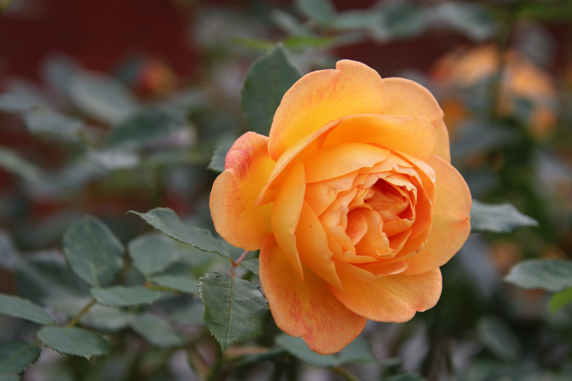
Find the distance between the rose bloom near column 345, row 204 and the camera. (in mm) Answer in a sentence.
It's about 171 millimetres away.
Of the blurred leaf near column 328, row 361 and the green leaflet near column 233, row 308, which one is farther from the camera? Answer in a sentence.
It's the blurred leaf.
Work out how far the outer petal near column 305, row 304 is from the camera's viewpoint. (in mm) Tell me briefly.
Close to 176 millimetres.
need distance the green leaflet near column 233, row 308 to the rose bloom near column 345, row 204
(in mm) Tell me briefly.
approx 44 millimetres
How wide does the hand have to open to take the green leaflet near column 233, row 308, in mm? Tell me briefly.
roughly 23 millimetres
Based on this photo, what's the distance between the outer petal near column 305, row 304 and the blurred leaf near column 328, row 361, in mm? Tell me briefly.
~65 millimetres
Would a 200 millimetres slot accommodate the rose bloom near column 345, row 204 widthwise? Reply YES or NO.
YES
